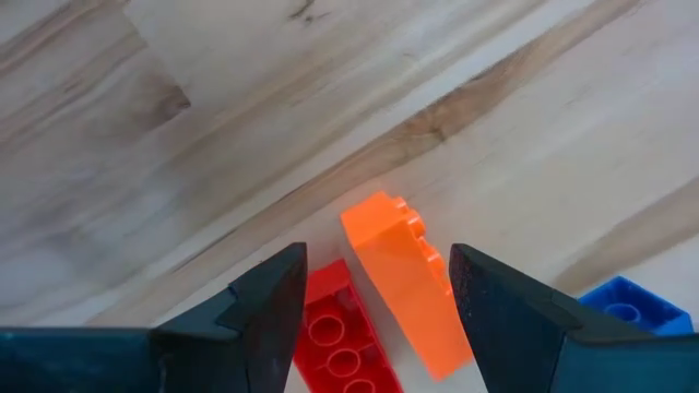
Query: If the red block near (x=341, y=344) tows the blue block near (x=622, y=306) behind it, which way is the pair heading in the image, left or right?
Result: left
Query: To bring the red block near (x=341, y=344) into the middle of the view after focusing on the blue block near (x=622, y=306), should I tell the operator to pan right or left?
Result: left
